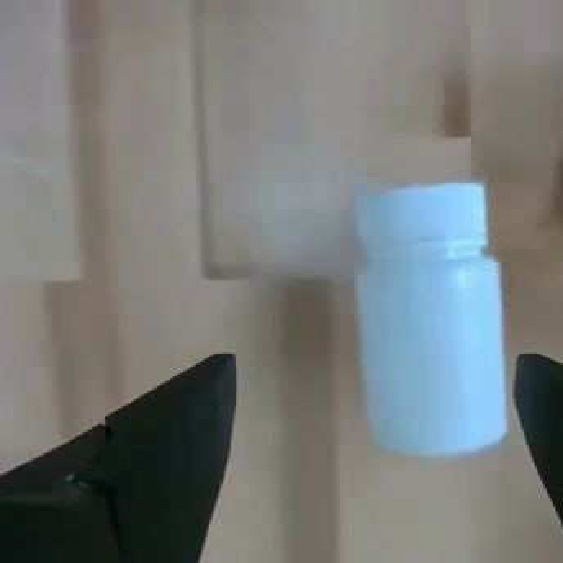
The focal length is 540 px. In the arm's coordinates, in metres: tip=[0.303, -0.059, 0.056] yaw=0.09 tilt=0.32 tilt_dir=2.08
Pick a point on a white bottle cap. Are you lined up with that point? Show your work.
White bottle cap: at (429, 211)
Going straight down, the gripper lands at: (393, 355)
Gap right in the picture ≈ 0.008 m
Gap up in the picture ≈ 0.036 m
Picture right, in the arm's axes = (cos(yaw), sin(yaw)) = (cos(0.09), sin(0.09)) = (0.996, 0.090)
Picture up, in the arm's axes = (-sin(yaw), cos(yaw)) = (-0.090, 0.996)
Move = gap right * picture right + gap up * picture up = 0.008 * (0.996, 0.090) + 0.036 * (-0.090, 0.996) = (0.005, 0.037) m
Goal = tip + move = (0.303, -0.059) + (0.005, 0.037) = (0.308, -0.022) m
Distance to move = sqrt(0.005^2 + 0.037^2) = 0.037 m
Lined up (within 0.02 m)? 0.037 >= 0.02, so no
